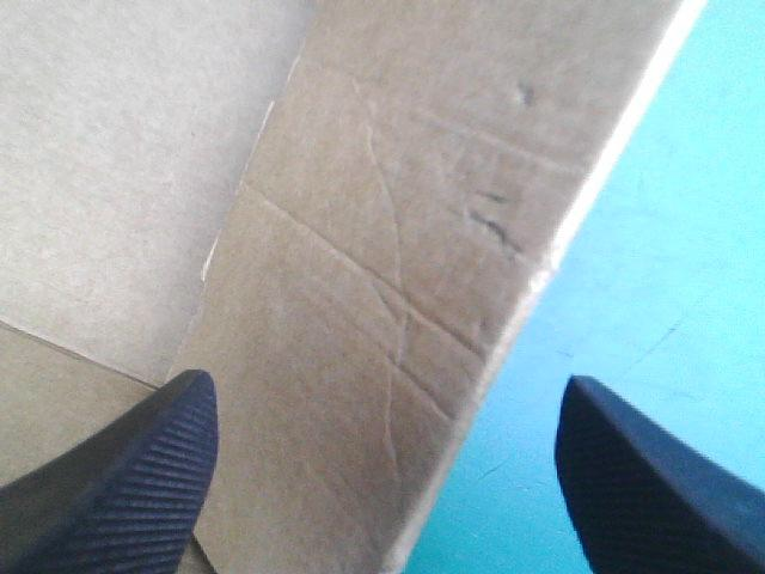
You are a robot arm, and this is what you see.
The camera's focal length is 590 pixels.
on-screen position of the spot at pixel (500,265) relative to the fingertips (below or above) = above
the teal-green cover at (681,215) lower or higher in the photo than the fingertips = higher
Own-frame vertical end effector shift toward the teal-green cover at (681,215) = up
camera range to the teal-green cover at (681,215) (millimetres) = 208
